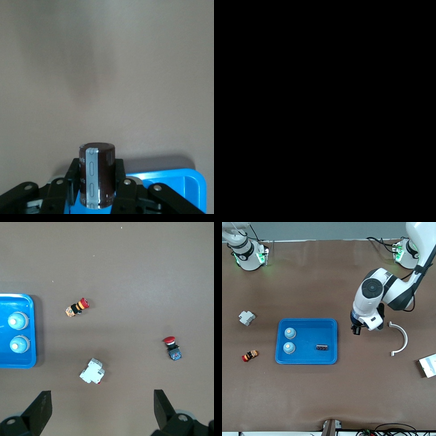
From this vantage point, how far off is pixel column 198, row 351 (centimeters)? Round it. Leave out the unit.

60

How far into the scene is pixel column 12, row 262, counting from the camera (centimeters)? Round it. Leave out the unit.

62

Quick one: depth of pixel column 191, row 277 (centimeters)? Round it. Leave out the unit.

57

Estimate the distance that separates pixel column 198, row 351 and pixel column 191, row 277. Report lengths in centimeters. Round it. Leave out the unit.

26

Range to pixel column 153, row 341 (centimeters)? Round it. Leave out the unit.

61

Depth comparison between pixel column 2, row 394 and pixel column 160, row 302: which is farther?

pixel column 2, row 394

